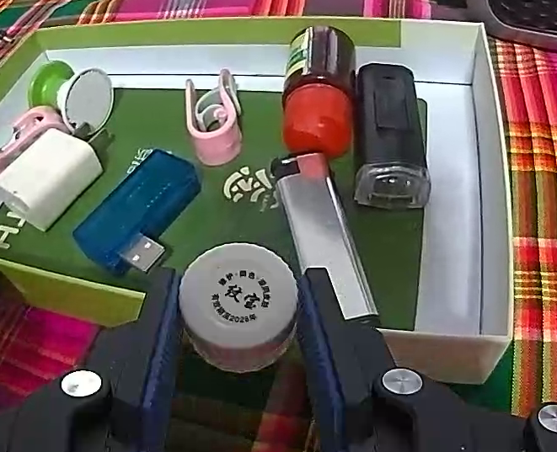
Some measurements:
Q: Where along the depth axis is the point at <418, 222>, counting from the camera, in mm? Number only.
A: 188
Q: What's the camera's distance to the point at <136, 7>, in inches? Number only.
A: 12.4
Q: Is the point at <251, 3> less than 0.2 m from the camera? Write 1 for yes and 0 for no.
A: 0
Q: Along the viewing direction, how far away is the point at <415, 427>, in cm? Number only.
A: 7.5
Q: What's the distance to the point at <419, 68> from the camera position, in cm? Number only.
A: 22.6
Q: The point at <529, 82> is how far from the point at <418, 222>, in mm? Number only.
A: 107
